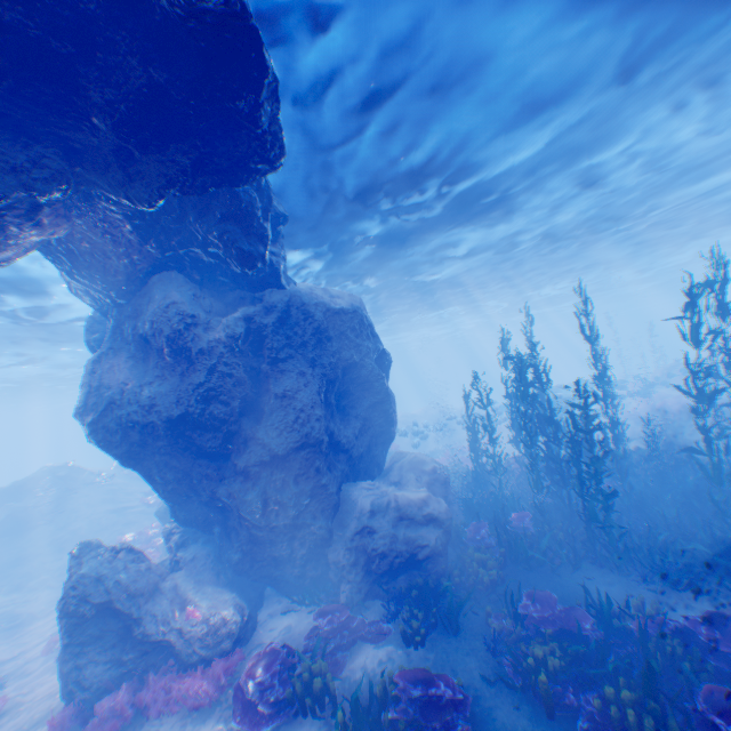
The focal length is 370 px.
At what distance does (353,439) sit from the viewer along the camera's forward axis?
12922mm

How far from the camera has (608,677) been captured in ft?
22.9

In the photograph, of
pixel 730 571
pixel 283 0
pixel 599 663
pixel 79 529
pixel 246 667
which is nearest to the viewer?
pixel 283 0

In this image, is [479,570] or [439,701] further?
[479,570]

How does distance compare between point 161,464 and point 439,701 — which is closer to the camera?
point 439,701

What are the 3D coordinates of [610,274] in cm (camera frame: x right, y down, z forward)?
(2281, -845, 3403)

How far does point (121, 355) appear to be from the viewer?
426 inches

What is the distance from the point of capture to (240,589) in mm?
11609

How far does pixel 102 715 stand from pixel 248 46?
13150 mm

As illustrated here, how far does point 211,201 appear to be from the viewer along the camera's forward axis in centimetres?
838

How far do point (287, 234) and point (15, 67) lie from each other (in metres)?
9.57

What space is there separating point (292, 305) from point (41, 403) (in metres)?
72.2

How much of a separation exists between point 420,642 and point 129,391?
10.0 metres

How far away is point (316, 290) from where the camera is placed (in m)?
12.9

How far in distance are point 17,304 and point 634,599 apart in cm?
2512

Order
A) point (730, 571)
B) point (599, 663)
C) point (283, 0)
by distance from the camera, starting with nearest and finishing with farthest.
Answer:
point (283, 0), point (599, 663), point (730, 571)

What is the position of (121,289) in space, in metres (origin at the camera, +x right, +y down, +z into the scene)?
(-6.74, -2.10, 10.10)

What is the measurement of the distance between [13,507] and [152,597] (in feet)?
72.9

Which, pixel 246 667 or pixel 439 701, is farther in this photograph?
pixel 246 667

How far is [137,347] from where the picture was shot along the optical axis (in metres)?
10.9

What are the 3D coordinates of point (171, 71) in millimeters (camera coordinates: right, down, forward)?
(-3019, -4586, 5699)

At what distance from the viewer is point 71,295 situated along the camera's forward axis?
1673 cm

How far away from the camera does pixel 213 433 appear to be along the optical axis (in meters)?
10.3
